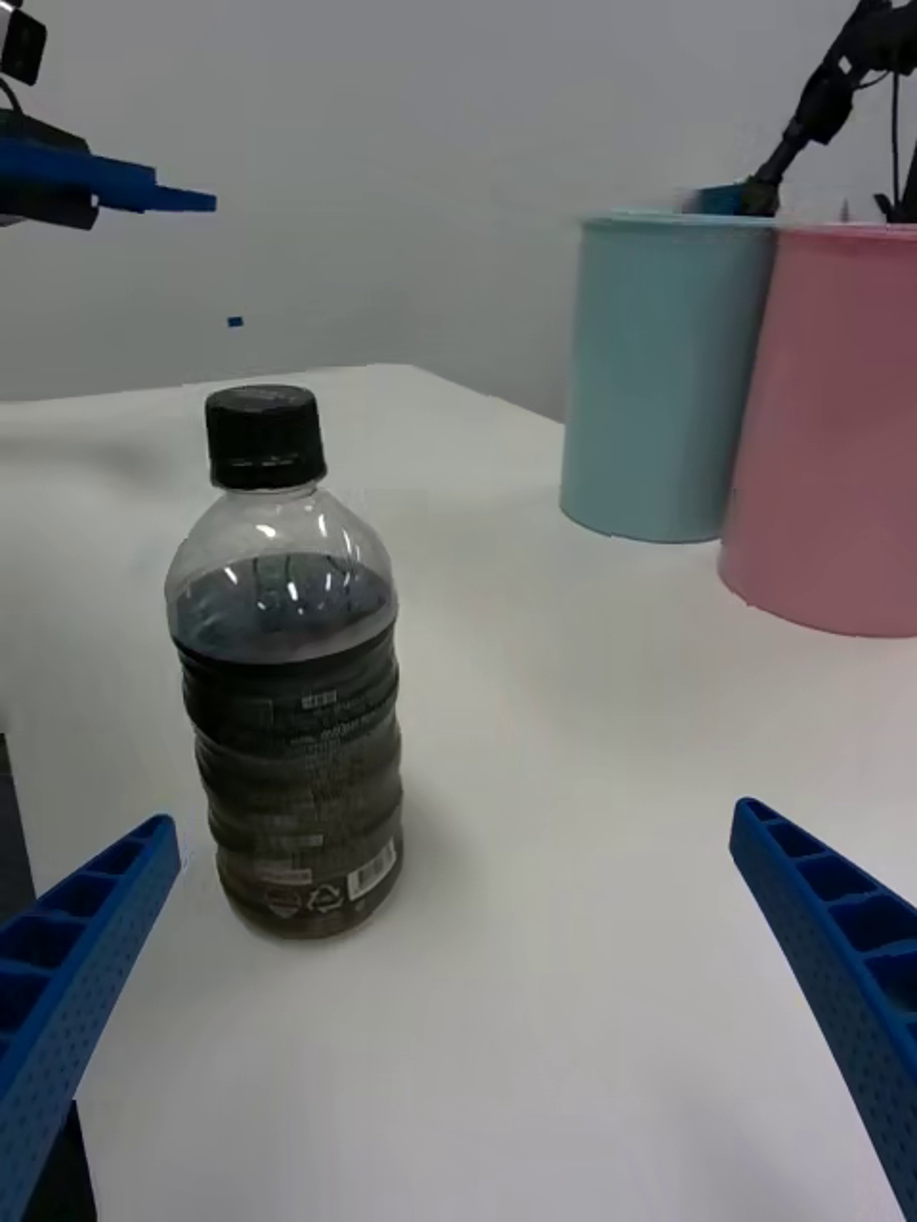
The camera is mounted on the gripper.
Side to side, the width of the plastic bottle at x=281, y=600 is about 6 cm.
